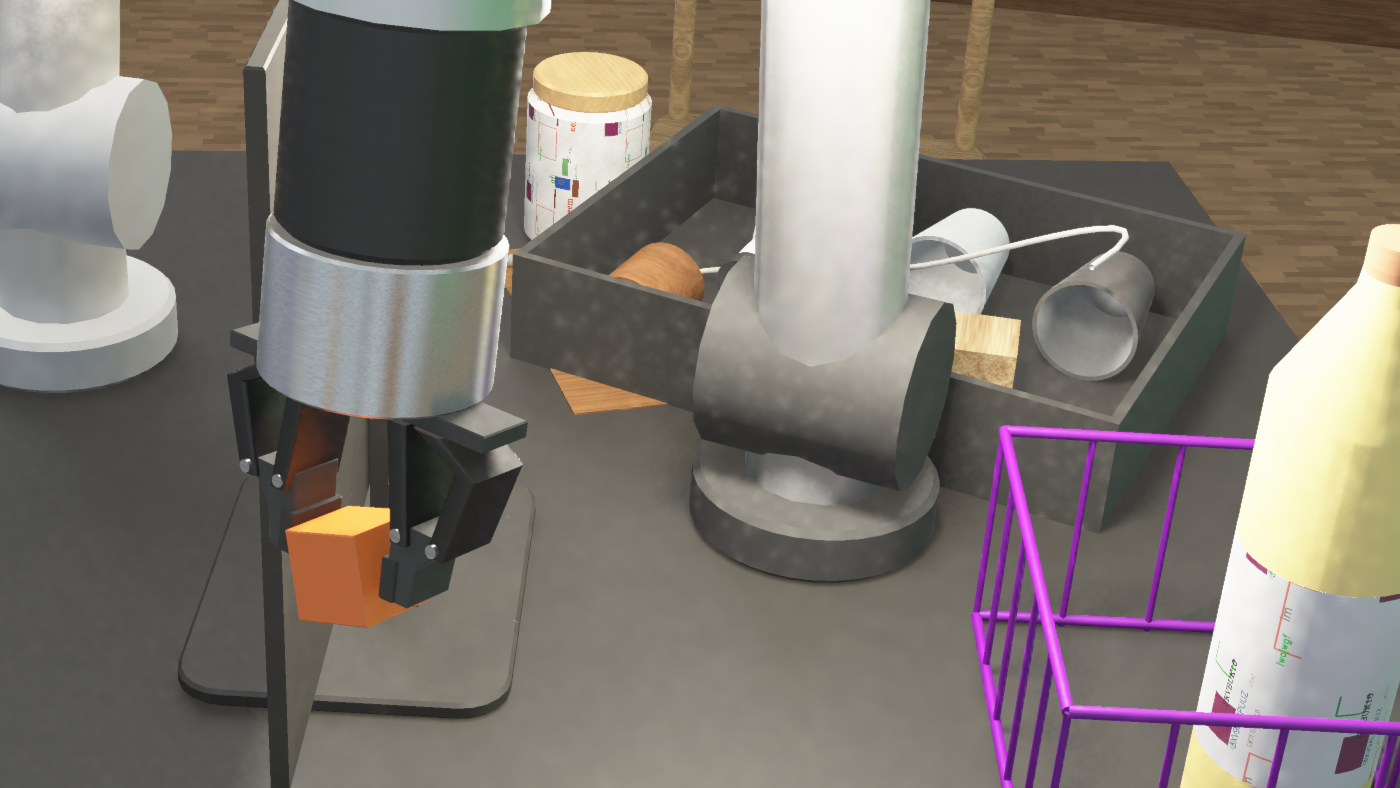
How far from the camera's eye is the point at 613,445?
1.375m

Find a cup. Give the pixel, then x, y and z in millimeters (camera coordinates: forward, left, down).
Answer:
(1094, 318), at (1528, -268, -51)

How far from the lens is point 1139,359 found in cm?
151.1

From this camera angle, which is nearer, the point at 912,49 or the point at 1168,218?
the point at 912,49

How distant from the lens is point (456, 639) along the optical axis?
1175mm

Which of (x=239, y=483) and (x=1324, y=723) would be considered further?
(x=239, y=483)

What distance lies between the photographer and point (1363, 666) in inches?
40.26

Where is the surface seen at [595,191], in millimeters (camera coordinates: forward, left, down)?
(1562, 73, -141)

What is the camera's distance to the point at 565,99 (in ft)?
5.033

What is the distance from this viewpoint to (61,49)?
1320 millimetres

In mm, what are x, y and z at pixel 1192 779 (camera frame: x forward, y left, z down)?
(1100, -241, 189)

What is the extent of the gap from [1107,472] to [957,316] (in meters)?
0.178

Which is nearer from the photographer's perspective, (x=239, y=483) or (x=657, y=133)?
(x=239, y=483)

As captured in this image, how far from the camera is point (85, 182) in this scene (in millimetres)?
1325

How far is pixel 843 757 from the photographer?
1127 mm

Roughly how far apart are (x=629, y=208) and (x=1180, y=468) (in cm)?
50.6

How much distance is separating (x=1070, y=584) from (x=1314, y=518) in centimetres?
24.8

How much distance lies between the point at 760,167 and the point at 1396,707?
0.443 meters
